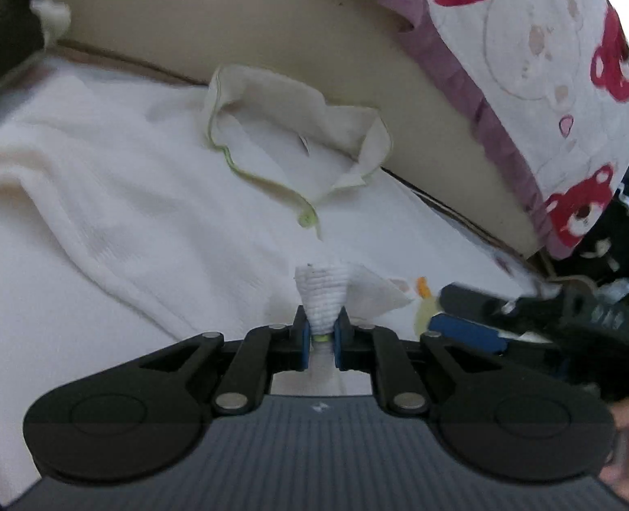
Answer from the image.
Behind the surface at (92, 325), at a greater camera distance, sits the surface at (163, 97), by 14.5 centimeters.
From the lens, the surface at (189, 133) is about 25.6 centimeters away.
From the viewpoint of this photo, the surface at (338, 103) is 35.6 centimeters away.
The surface at (166, 386) has a depth from the camera of 6.2 centimeters.
The depth at the surface at (473, 276) is 39.1 centimeters.
From where the picture was taken, the surface at (405, 256) is about 31.1 centimeters away.
The surface at (473, 276) and the surface at (92, 325) are 43.2 centimeters apart.
